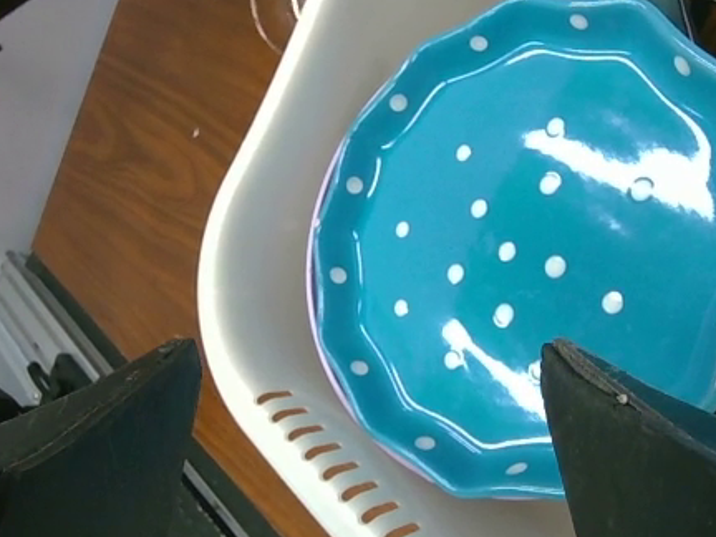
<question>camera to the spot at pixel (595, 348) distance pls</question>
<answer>23 cm</answer>
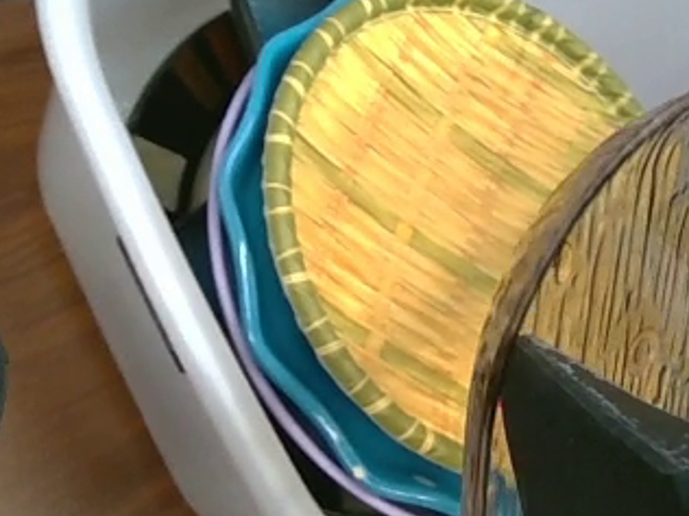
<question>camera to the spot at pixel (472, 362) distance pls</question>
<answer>28 cm</answer>
